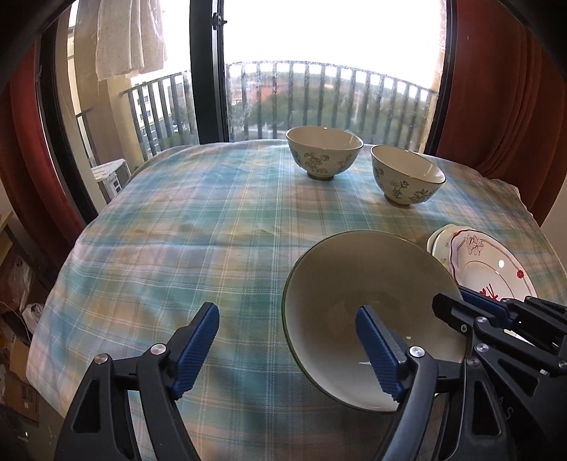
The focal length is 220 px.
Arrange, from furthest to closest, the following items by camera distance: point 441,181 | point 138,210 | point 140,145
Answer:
point 140,145, point 138,210, point 441,181

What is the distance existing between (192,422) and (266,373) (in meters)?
0.073

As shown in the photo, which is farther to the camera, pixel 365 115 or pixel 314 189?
pixel 365 115

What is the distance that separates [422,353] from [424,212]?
11.87 inches

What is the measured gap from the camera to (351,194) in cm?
31.8

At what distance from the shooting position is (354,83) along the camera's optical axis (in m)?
1.447

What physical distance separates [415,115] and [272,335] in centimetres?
234.5

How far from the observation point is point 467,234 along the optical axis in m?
0.191

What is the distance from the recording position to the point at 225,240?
24.1 cm

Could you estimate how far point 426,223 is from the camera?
0.277 meters

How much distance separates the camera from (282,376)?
0.146 m

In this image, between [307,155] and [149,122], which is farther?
[149,122]

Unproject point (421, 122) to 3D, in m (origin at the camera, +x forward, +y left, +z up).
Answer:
(1.610, -1.362, 1.268)

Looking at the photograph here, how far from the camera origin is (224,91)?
512 millimetres

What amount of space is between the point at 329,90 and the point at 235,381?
208.5 cm

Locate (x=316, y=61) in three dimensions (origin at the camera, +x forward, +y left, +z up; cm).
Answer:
(132.9, -26.3, 157.4)

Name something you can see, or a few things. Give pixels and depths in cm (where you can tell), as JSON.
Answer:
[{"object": "window", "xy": [319, 53]}, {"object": "railing", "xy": [319, 92], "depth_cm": 155.4}]

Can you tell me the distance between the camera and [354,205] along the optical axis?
0.298 m
